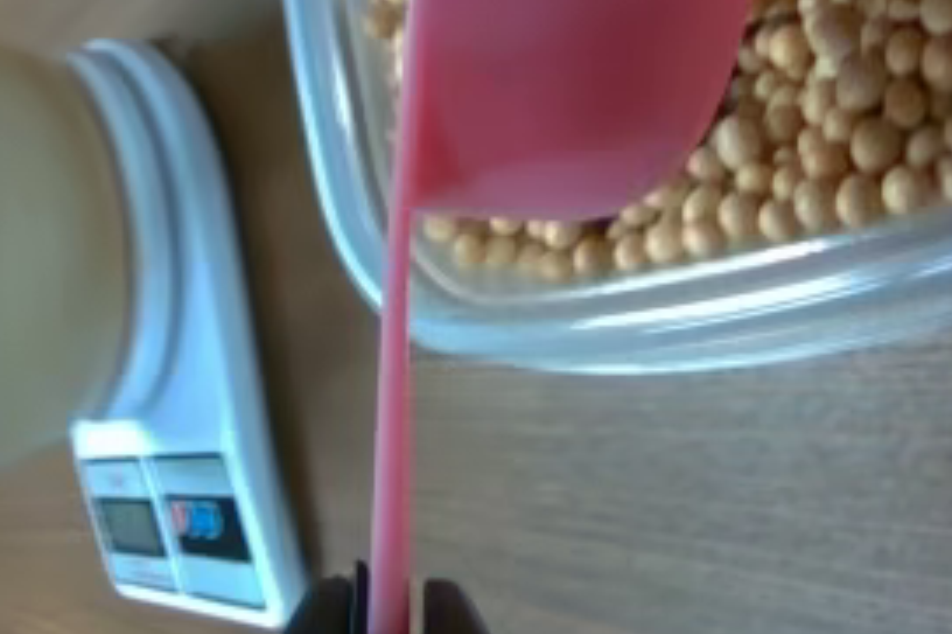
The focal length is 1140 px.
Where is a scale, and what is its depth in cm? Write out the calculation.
Pixel: (173, 450)
Opposite edges: (94, 43), (210, 613)
Apparent span = sqrt((210 - 94)^2 + (613 - 43)^2) = 582 px
Actual span: about 21.1 cm
Depth = focal length * actual span / apparent span = 1140 * 21.1 / 582 = 41.3 cm
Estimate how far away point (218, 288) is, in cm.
38.0
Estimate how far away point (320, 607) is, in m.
0.085
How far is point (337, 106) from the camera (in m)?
0.214
